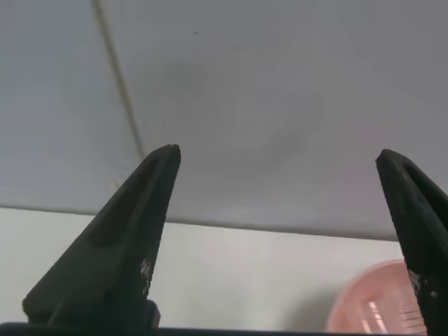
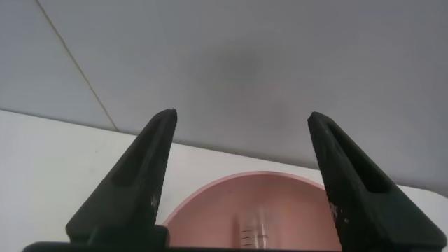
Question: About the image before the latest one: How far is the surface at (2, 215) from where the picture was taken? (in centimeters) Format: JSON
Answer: {"answer_cm": 32.8}

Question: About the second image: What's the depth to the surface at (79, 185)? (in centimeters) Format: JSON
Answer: {"answer_cm": 24.7}

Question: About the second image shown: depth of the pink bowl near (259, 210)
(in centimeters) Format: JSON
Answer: {"answer_cm": 17.4}

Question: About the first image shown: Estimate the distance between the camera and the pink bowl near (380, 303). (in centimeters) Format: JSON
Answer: {"answer_cm": 21.7}

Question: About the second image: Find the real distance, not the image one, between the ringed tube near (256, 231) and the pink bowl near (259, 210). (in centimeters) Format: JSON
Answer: {"answer_cm": 1.6}

